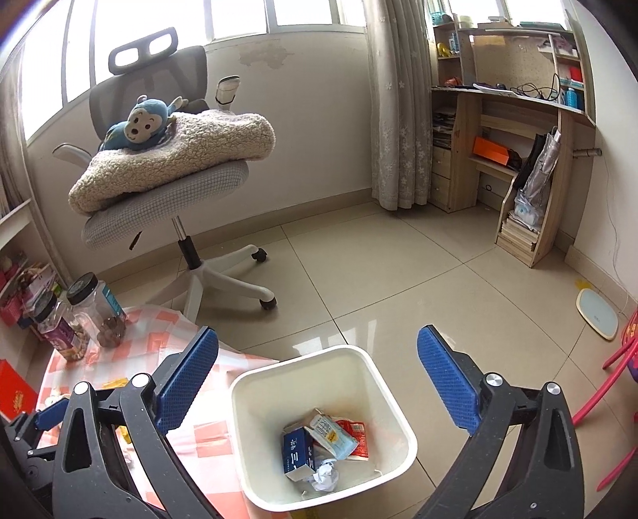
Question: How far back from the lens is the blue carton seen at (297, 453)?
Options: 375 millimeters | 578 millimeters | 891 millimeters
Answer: 375 millimeters

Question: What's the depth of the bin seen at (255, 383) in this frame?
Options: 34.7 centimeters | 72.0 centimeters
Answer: 34.7 centimeters

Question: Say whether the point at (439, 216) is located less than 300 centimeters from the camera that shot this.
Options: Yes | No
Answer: Yes

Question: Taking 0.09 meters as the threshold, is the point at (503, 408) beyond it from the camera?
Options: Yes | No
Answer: No

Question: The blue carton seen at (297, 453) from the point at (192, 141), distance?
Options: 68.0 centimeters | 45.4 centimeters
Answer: 68.0 centimeters

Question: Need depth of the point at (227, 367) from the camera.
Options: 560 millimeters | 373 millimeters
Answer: 373 millimeters

